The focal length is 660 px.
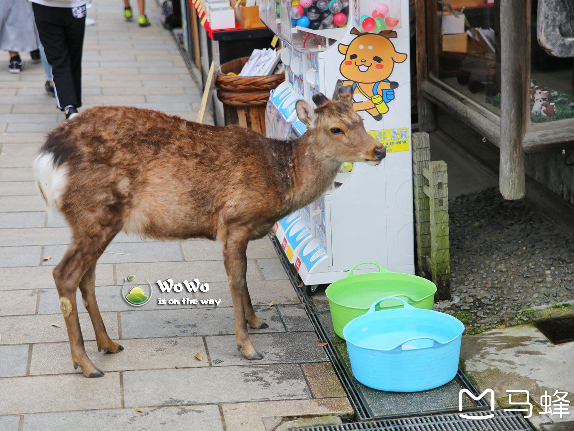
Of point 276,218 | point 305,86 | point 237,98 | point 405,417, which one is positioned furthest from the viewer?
point 237,98

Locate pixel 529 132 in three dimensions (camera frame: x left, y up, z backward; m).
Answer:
(-1.58, 0.54, -4.32)

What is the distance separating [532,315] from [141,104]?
6.37 m

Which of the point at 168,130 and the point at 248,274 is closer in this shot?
the point at 168,130

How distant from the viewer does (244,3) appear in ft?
24.6

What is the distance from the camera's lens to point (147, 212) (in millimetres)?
4032

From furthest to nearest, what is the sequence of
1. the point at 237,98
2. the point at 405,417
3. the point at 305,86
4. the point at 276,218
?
the point at 237,98, the point at 305,86, the point at 276,218, the point at 405,417

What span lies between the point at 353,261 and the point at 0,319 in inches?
99.5

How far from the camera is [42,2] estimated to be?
24.1 feet

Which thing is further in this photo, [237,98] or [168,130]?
[237,98]

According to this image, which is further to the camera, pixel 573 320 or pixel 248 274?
pixel 248 274

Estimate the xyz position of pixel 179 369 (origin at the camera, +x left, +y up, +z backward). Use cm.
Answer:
(66, -95, -408)

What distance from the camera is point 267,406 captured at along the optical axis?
3.73 meters

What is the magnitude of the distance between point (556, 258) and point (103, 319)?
3.44 meters

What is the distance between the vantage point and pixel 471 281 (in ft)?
16.8

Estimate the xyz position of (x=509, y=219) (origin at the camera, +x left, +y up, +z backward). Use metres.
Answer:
(-1.95, -0.03, -5.83)

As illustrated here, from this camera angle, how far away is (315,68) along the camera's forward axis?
4774 mm

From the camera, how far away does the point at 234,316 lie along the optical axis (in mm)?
4624

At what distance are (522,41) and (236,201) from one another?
2034mm

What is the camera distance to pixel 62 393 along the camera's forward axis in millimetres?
3794

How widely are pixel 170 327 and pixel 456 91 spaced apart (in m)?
3.25

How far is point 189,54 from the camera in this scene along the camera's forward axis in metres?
12.0

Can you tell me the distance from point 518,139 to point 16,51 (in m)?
8.57
